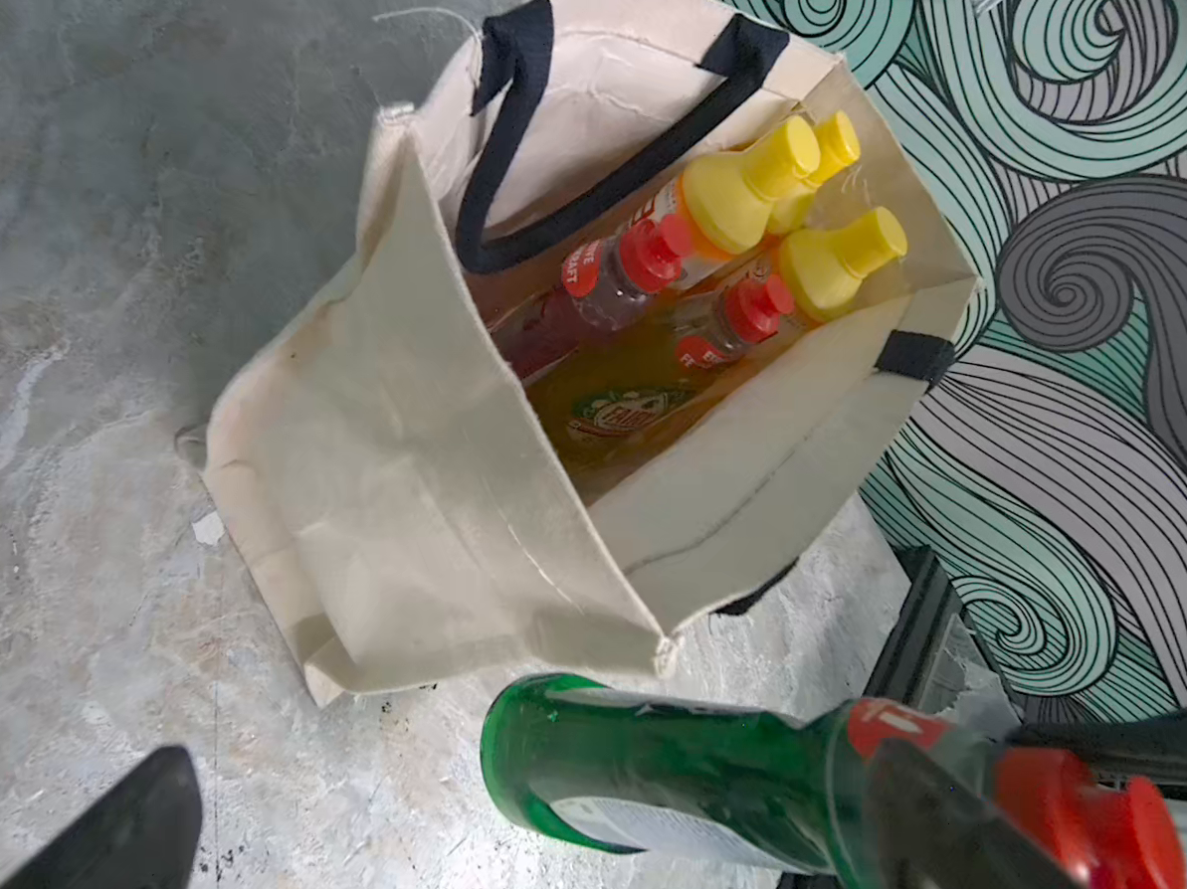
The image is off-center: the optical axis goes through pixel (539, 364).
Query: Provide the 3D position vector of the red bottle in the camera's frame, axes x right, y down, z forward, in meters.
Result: (0.042, -0.050, 0.315)
